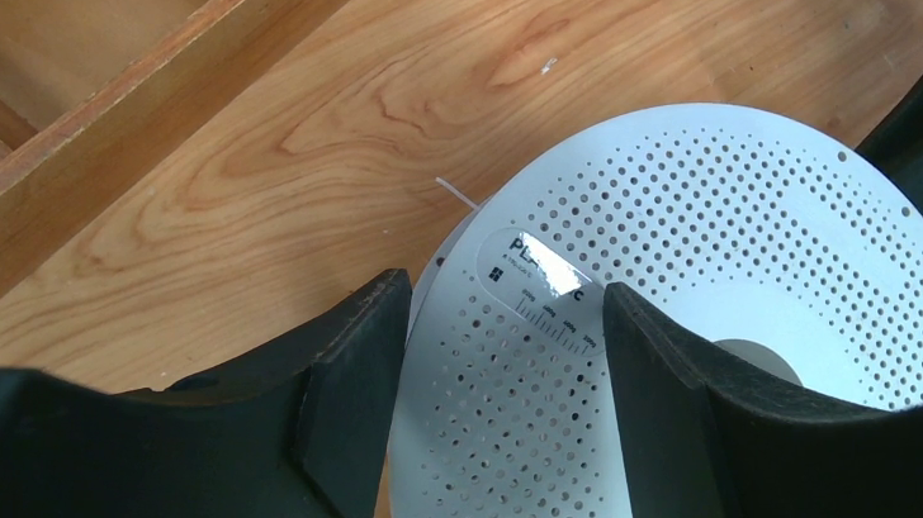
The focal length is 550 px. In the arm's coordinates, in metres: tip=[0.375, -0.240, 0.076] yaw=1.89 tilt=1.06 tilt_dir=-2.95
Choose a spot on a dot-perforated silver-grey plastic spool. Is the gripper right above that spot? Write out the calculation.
Dot-perforated silver-grey plastic spool: at (703, 203)
Where the gripper would land: (506, 290)
Offset right in the picture ~ 0.060 m
Offset up in the picture ~ 0.028 m
Picture right, in the arm's axes = (cos(yaw), sin(yaw)) = (cos(1.89), sin(1.89)) = (-0.314, 0.949)
Picture up, in the arm's axes = (-sin(yaw), cos(yaw)) = (-0.949, -0.314)
Move = offset right * picture right + offset up * picture up = 0.060 * (-0.314, 0.949) + 0.028 * (-0.949, -0.314) = (-0.045, 0.048) m
Goal = tip + move = (0.375, -0.240) + (-0.045, 0.048) = (0.330, -0.192) m
Length of the move = sqrt((-0.045)**2 + 0.048**2) = 0.066 m
Lined up (within 0.02 m)? 0.066 >= 0.02, so no
